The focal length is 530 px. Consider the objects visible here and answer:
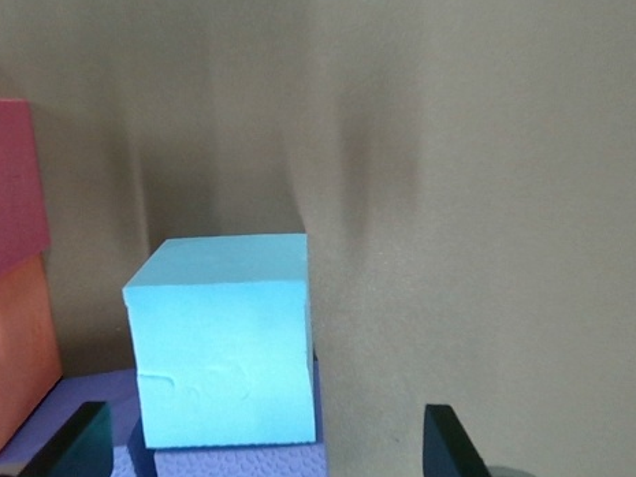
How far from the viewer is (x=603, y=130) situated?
0.212 meters

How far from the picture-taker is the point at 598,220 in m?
0.222

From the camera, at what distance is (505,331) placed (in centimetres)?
23.5

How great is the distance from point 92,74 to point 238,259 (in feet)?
0.309

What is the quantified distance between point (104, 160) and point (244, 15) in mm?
80

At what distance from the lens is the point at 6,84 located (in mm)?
203

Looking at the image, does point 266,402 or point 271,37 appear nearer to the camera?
point 266,402

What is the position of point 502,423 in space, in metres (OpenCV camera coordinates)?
(0.085, 0.085, 0.248)

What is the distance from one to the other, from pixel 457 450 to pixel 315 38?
150 mm

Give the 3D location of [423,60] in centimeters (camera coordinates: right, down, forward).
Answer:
(4.0, -6.8, 20.2)

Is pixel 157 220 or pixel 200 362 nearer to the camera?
pixel 200 362

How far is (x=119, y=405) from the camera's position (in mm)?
206

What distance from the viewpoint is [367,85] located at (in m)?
0.205

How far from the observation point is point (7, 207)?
0.191m

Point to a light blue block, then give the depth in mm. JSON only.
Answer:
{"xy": [222, 341], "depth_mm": 166}

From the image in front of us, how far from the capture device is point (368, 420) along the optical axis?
0.807ft

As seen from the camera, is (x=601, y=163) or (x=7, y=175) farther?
(x=601, y=163)

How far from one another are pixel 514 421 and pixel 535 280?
0.069 m
